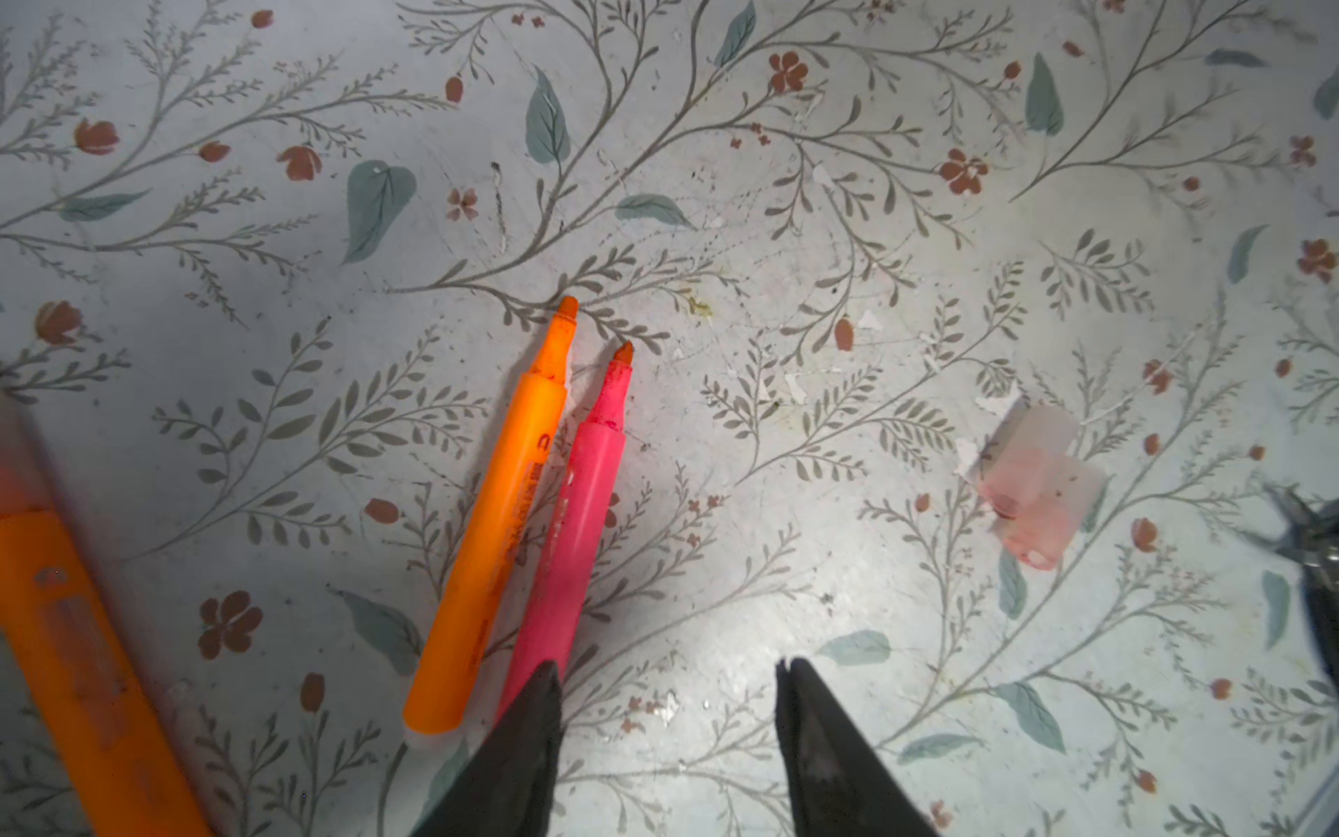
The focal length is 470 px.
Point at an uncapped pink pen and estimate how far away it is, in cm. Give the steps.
Position in the image: (581, 536)
Edge pixels: (550, 528), (599, 542)
Apparent size = sqrt((599 - 550)**2 + (542 - 528)**2) = 51 px
Actual size ~ 1.4 cm
Depth = focal length * actual size / apparent size = 470 * 1.4 / 51 = 12.9 cm
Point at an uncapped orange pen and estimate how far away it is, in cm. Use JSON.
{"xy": [500, 522], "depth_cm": 13.1}
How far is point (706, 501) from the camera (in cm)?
15.3
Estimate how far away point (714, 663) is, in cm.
14.8
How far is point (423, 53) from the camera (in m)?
0.156
